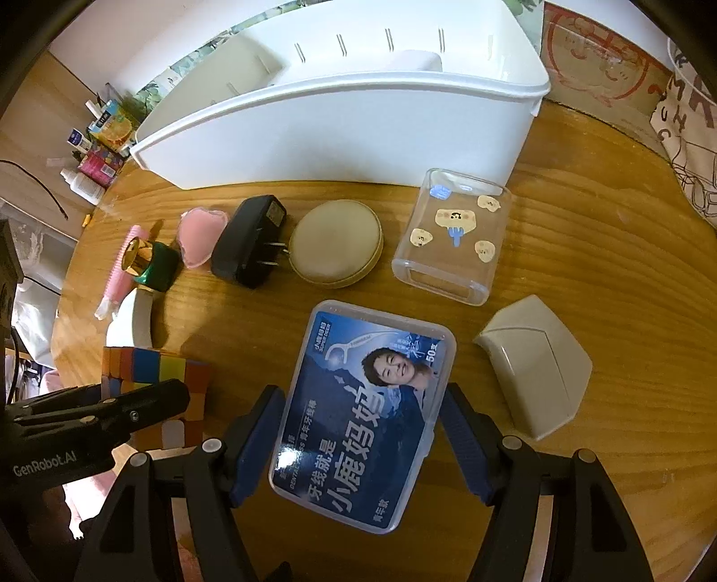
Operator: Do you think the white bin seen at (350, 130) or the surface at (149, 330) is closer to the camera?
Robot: The nearer one is the white bin seen at (350, 130).
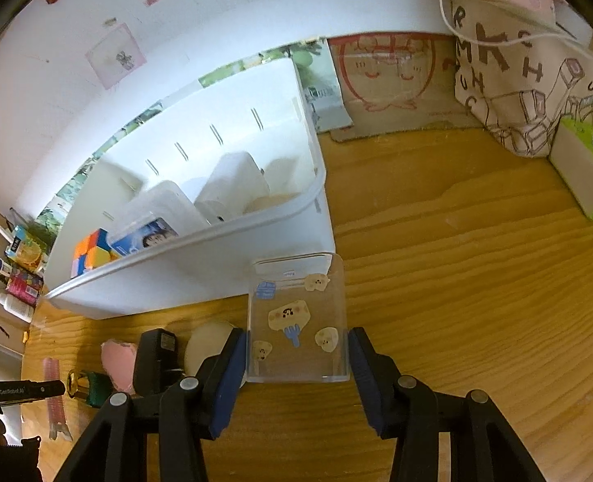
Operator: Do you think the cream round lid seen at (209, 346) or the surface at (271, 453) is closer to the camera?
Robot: The nearer one is the surface at (271, 453).
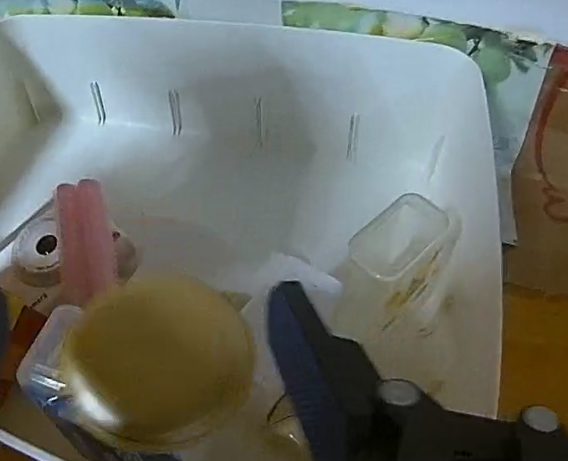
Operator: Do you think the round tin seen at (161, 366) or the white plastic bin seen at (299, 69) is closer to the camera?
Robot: The nearer one is the round tin.
